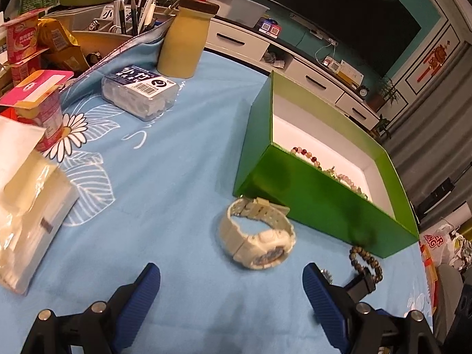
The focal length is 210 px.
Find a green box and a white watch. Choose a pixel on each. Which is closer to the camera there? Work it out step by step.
Green box: pixel (288, 117), depth ≈ 32.9 cm
White watch: pixel (265, 250), depth ≈ 14.8 cm
Comparison: 14.8 < 32.9
Answer: white watch
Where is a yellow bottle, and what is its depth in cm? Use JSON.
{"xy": [183, 43], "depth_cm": 24.2}
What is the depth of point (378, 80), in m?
1.572
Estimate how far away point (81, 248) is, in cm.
12.6
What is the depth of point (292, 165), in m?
0.163
